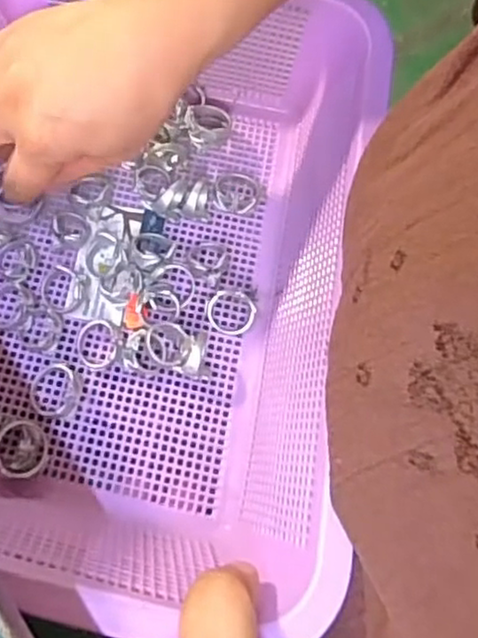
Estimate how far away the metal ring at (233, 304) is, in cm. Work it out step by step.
Endpoints: (205, 311), (257, 311)
Real span ≈ 2.7 cm
Apparent span = 257 − 205 = 52 px
Focal length ≈ 660 px
Distance = focal length × real span ÷ apparent span = 660 × 2.7 ÷ 52 = 34.3 cm
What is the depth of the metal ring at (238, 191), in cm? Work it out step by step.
Endpoints: (212, 194), (263, 194)
Real span ≈ 2.9 cm
Apparent span = 263 − 212 = 51 px
Distance = focal length × real span ÷ apparent span = 660 × 2.9 ÷ 51 = 37.5 cm
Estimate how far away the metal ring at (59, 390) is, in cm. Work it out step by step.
Endpoints: (56, 362), (56, 419)
Real span ≈ 2.8 cm
Apparent span = 419 − 362 = 57 px
Distance = focal length × real span ÷ apparent span = 660 × 2.8 ÷ 57 = 32.4 cm
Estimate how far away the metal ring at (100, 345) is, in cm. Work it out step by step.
Endpoints: (97, 319), (97, 370)
Real span ≈ 2.6 cm
Apparent span = 370 − 319 = 51 px
Distance = focal length × real span ÷ apparent span = 660 × 2.6 ÷ 51 = 33.6 cm
